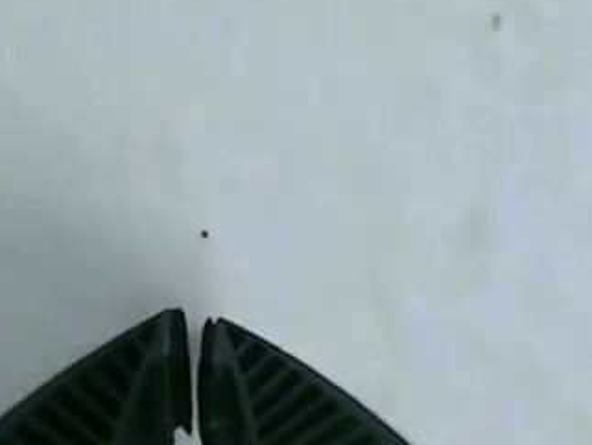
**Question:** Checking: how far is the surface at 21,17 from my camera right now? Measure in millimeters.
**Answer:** 115 mm.

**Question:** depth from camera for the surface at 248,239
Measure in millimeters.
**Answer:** 125 mm.

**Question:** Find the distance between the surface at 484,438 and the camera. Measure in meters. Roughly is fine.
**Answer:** 0.14 m.

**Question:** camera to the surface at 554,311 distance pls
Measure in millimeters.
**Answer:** 133 mm.

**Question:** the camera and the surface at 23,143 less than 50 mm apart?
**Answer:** No.

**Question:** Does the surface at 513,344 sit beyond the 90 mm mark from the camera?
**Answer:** Yes.

